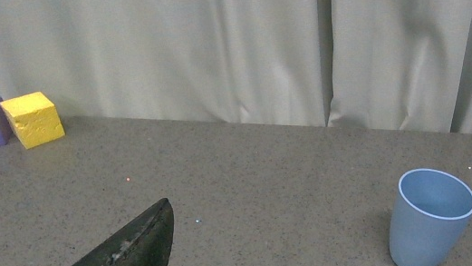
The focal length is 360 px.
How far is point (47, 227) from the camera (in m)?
0.438
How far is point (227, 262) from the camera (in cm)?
41.2
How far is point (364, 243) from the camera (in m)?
0.444
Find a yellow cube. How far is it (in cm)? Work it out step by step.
Location: (33, 118)
Endpoints: (24, 95), (42, 143)
Apparent span = √((42 - 24)² + (143 - 95)²) = 51 px
Real span ≈ 8.1 cm
Distance from the camera = focal length · real span / apparent span = 360 · 8.1 / 51 = 57.2 cm
